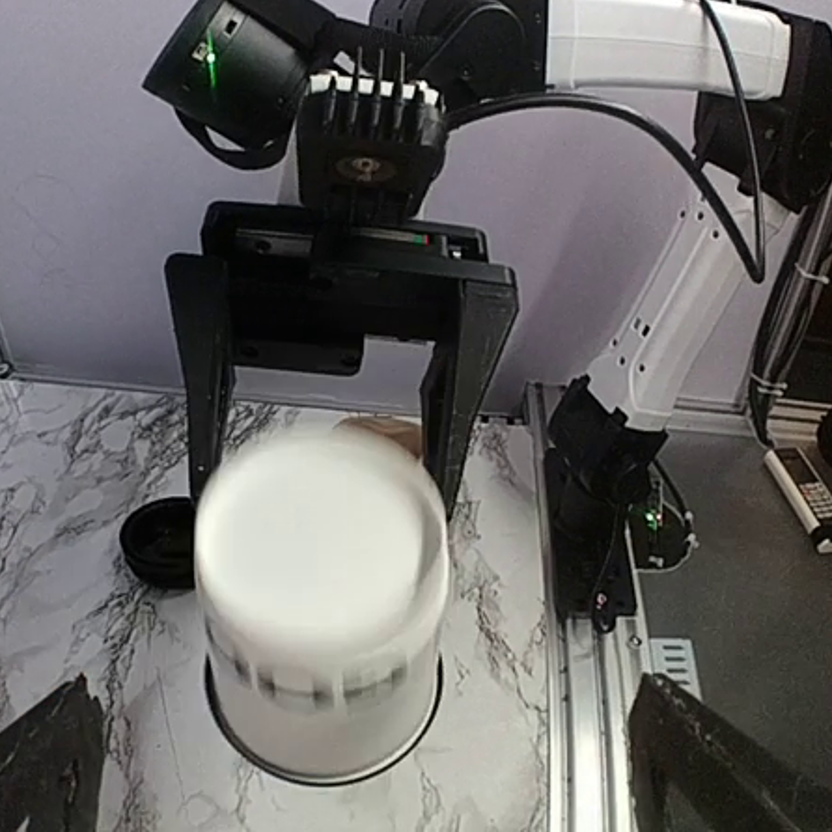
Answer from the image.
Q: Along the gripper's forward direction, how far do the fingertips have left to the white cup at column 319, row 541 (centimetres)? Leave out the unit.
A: 5.6
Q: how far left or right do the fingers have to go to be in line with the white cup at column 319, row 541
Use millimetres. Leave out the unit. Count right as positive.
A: -10
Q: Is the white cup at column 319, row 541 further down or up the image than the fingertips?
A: up
